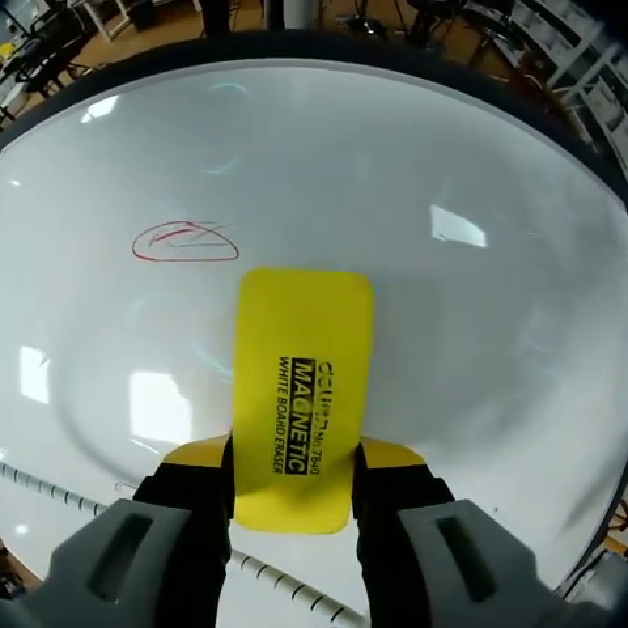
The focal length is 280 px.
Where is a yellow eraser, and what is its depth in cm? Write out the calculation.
Pixel: (302, 349)
Edge pixels: (235, 397), (364, 404)
Apparent size = √((364 − 235)² + (404 − 397)²) = 129 px
True size ≈ 4.3 cm
Distance from the camera = focal length × true size / apparent size = 280 × 4.3 / 129 = 9.3 cm
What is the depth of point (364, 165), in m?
0.127
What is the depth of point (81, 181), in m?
0.134
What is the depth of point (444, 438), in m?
0.117
